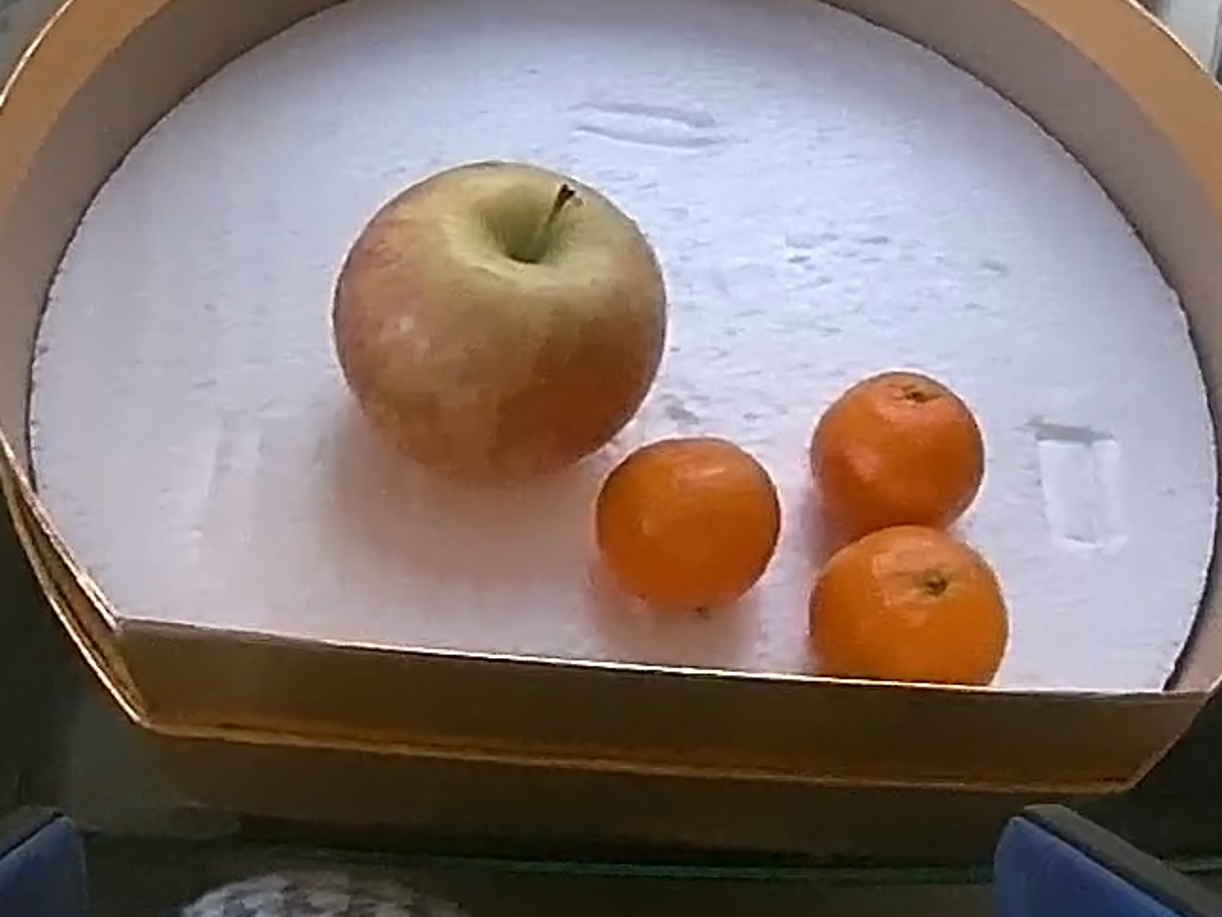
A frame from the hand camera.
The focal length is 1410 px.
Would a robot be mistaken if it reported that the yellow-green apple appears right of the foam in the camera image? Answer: Yes.
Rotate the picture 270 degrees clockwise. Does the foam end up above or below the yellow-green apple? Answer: Above.
